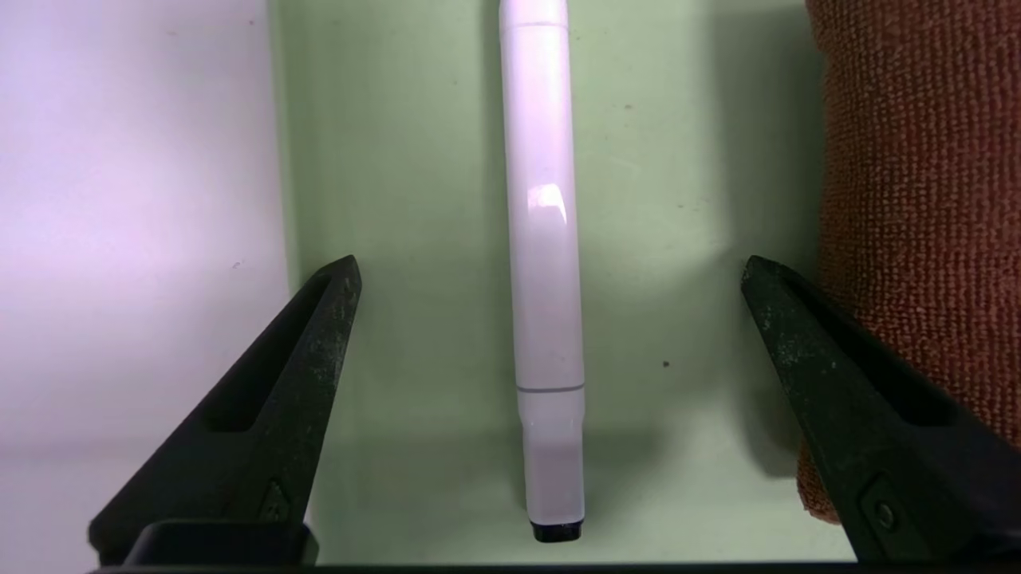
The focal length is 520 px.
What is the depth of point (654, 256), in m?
0.127
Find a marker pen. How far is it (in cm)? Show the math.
Pixel: (544, 238)
Edge pixels: (510, 272), (579, 269)
Span in pixels = √((579 − 510)² + (272 − 269)²) = 69 px
Real span ≈ 1.5 cm
Depth = focal length × real span / span in pixels = 520 × 1.5 / 69 = 11.3 cm
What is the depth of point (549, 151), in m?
0.111
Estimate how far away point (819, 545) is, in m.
0.130
